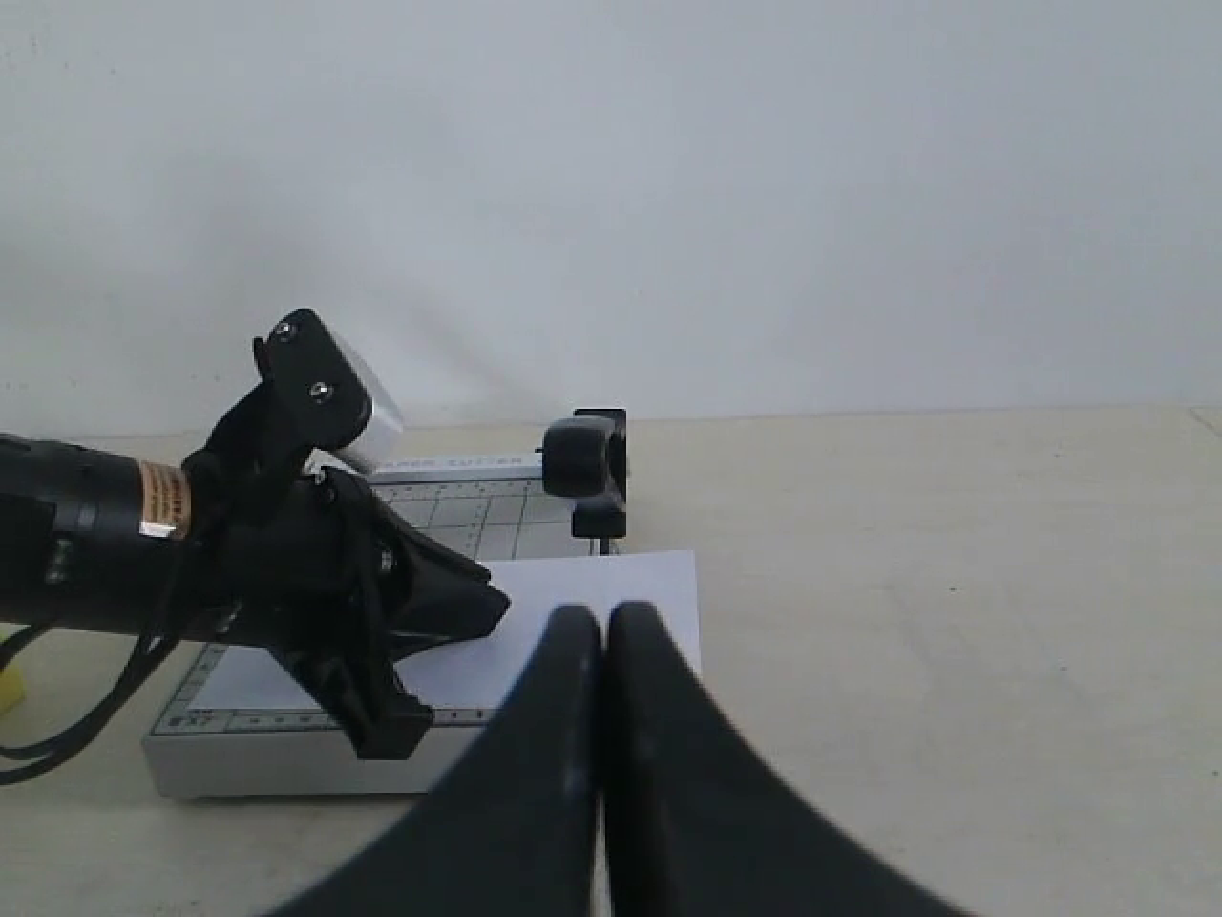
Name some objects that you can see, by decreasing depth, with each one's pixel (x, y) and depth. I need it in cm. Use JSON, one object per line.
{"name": "gray rectangular box", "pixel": [482, 507], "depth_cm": 52.2}
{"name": "white paper sheet", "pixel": [476, 673], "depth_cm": 39.7}

